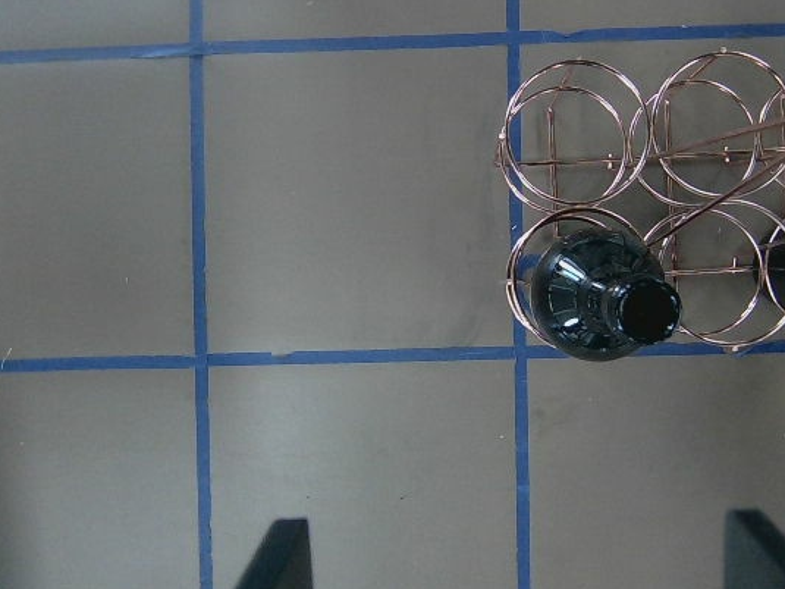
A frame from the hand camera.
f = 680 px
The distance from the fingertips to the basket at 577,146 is 39.3cm.
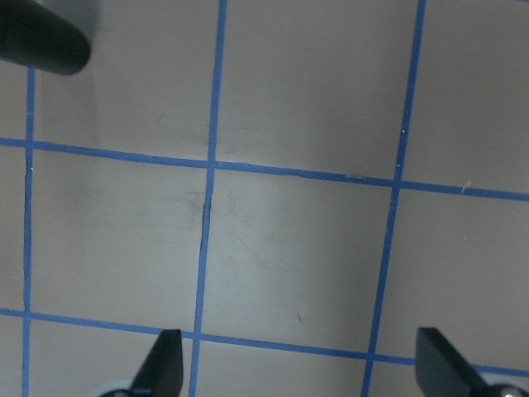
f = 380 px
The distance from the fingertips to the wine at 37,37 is 39.9cm.
